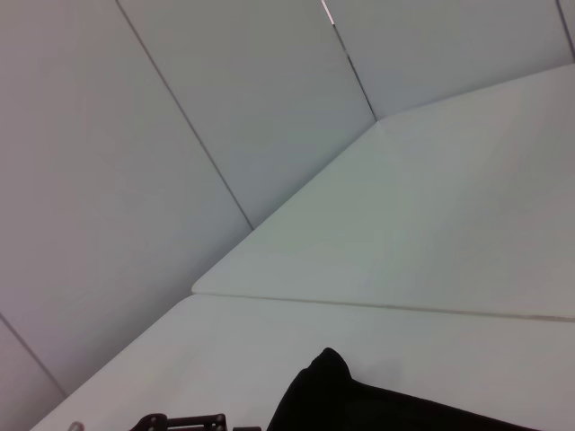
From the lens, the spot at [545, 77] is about 86.7 centimetres away.
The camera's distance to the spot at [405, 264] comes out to 58.5 centimetres.
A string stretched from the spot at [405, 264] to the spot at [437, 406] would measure 21.8 centimetres.
